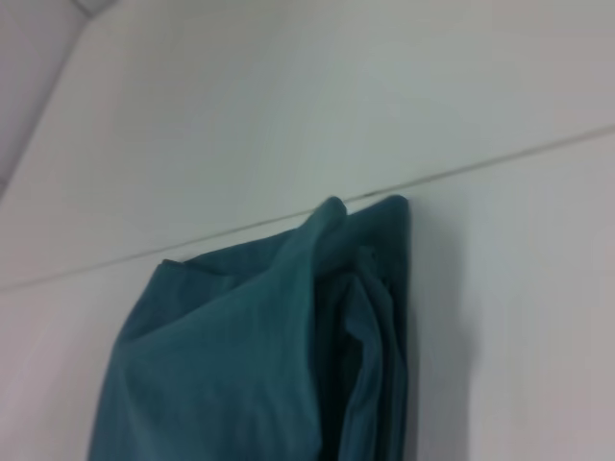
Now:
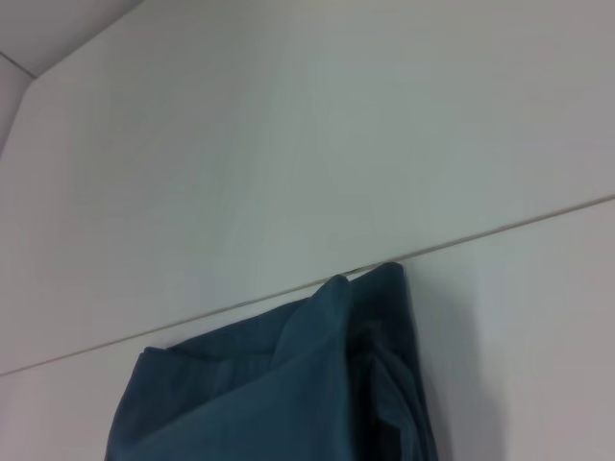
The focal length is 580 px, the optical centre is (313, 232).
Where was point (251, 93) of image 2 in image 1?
[290, 30]
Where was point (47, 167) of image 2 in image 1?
[94, 99]
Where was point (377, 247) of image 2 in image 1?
[390, 174]
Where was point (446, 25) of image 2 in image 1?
out of view
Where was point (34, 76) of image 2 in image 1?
[91, 15]
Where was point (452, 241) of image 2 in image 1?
[463, 169]
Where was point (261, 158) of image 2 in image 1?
[291, 91]
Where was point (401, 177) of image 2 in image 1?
[423, 108]
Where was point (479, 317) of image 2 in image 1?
[478, 239]
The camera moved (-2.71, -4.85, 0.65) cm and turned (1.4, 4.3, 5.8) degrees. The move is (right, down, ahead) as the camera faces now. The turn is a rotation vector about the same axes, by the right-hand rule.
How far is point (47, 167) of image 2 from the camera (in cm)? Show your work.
In image 1: (94, 99)
Lens distortion: small
Without the rotation = (94, 99) rotated by (-1.4, -4.3, -5.8) degrees = (32, 135)
Disparity in y = 135 - 167 = -32 px
Pixels from centre = 135 - 232 = -97 px
Depth = (focal length * move down - pixels from centre * move ahead) / disparity = (580 * (-4.85) - (-97) * 0.65) / (-32) = (-2813 - (-63.05)) / (-32) = -2749.95 / (-32) = 85.9 cm
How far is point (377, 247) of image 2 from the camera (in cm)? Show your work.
In image 1: (390, 174)
Lens distortion: small
Without the rotation = (390, 174) rotated by (-1.4, -4.3, -5.8) degrees = (341, 183)
Disparity in y = 183 - 247 = -64 px
Pixels from centre = 183 - 232 = -49 px
Depth = (focal length * move down - pixels from centre * move ahead) / disparity = (580 * (-4.85) - (-49) * 0.65) / (-64) = (-2813 - (-31.85)) / (-64) = -2781.15 / (-64) = 43.5 cm
